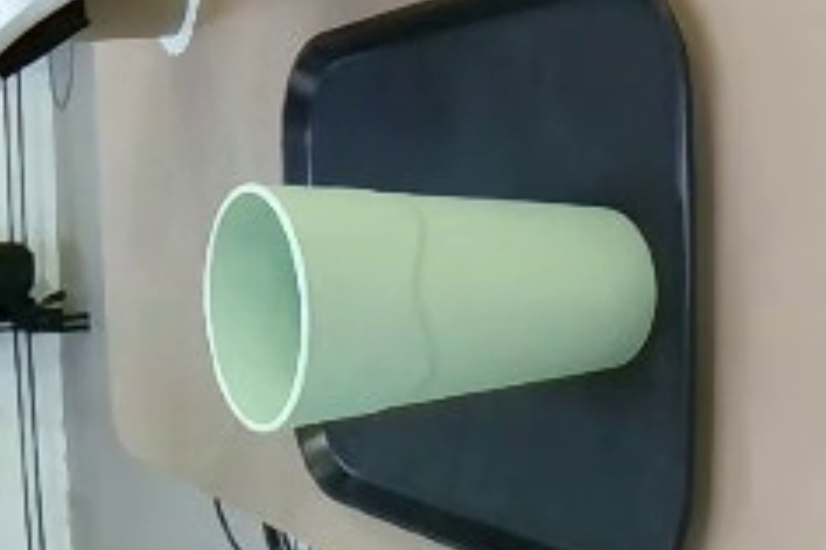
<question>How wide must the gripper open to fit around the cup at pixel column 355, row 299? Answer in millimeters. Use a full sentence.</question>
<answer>For the cup at pixel column 355, row 299, the width is 72mm.</answer>
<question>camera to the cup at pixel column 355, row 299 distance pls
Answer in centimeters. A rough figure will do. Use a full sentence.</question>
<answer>From the viewpoint of this photo, the cup at pixel column 355, row 299 is 41cm away.</answer>
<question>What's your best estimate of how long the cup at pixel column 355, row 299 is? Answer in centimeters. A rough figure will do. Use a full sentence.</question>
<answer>A ruler laid along the cup at pixel column 355, row 299 would read about 17cm.</answer>
